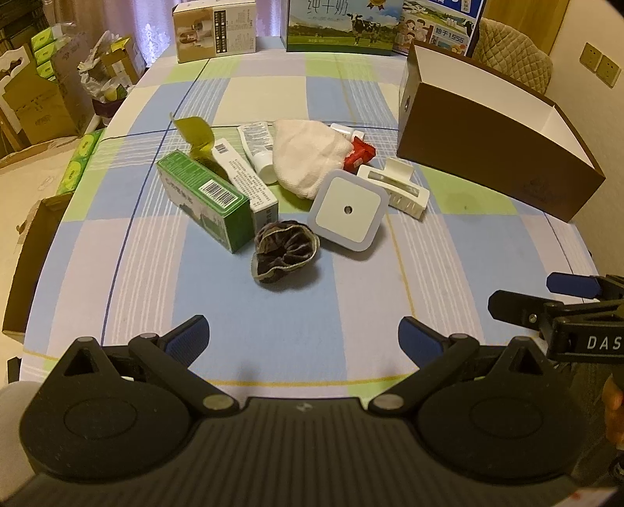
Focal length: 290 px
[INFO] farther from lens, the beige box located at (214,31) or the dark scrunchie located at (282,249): the beige box
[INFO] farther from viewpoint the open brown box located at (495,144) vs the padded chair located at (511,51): the padded chair
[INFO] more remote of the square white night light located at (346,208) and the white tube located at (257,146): the white tube
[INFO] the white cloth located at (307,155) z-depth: 289 mm
